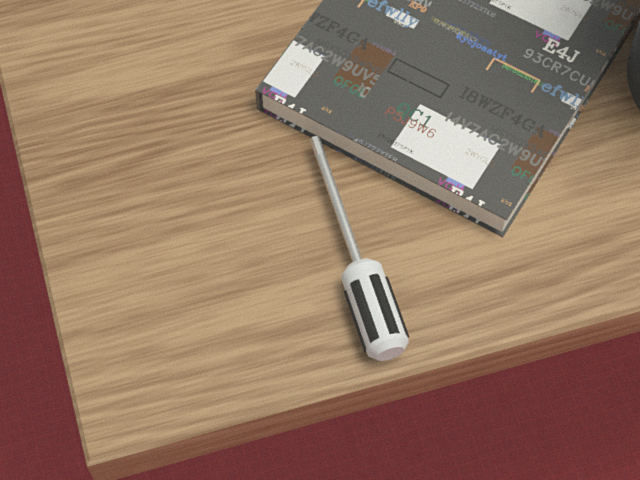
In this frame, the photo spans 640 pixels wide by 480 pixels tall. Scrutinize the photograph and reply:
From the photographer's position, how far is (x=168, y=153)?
2.180 ft

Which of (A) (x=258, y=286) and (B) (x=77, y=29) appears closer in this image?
(A) (x=258, y=286)

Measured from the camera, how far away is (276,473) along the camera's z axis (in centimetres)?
129.9

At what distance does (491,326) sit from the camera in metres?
0.62

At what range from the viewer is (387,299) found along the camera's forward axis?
1.996 ft

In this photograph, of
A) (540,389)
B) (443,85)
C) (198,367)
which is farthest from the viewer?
(540,389)

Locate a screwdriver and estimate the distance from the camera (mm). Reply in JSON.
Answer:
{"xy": [365, 284], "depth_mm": 611}

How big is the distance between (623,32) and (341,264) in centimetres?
17.8

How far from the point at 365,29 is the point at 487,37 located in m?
0.06

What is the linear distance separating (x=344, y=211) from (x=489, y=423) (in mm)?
723

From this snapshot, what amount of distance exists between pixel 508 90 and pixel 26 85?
0.23 metres

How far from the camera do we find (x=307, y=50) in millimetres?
669

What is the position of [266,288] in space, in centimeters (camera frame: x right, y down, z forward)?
(-2.4, 2.2, 63.2)

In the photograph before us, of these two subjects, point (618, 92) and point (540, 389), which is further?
point (540, 389)

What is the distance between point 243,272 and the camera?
2.086 ft

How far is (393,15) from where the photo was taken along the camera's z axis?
0.68 m

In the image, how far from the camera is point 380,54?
2.189ft

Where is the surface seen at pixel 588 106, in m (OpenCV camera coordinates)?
(0.129, -0.064, 0.673)
